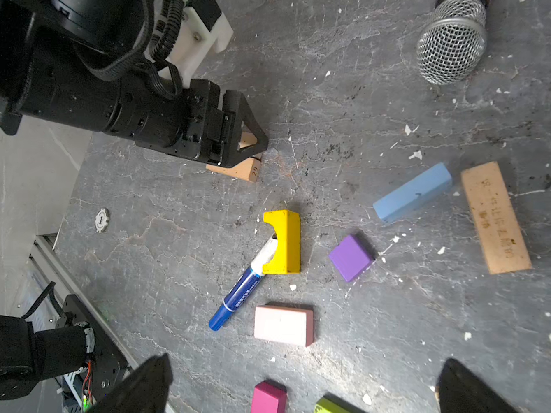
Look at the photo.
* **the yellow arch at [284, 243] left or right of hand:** left
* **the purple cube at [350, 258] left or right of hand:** right
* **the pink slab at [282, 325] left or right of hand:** left
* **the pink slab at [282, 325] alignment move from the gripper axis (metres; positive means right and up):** -0.019, -0.124
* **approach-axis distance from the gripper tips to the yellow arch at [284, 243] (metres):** 0.162
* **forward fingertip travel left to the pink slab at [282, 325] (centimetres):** 13.0
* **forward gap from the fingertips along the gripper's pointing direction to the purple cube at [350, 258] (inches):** 5.5
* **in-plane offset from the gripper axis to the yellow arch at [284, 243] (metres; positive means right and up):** -0.017, -0.056
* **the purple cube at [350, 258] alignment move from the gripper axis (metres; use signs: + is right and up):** 0.043, -0.057
